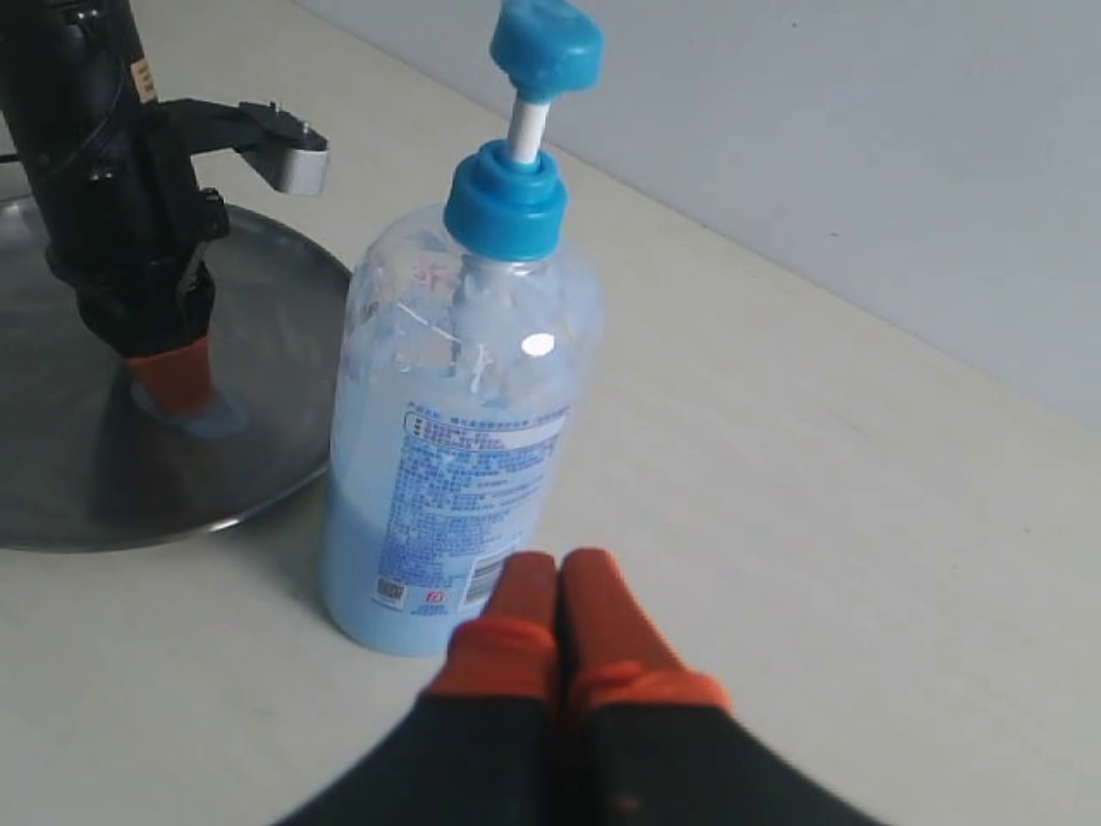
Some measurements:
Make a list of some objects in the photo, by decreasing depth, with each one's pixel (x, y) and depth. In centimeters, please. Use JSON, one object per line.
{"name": "dark gray plate", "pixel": [83, 467], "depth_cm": 39.2}
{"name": "blue pump bottle", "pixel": [472, 334], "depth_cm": 25.2}

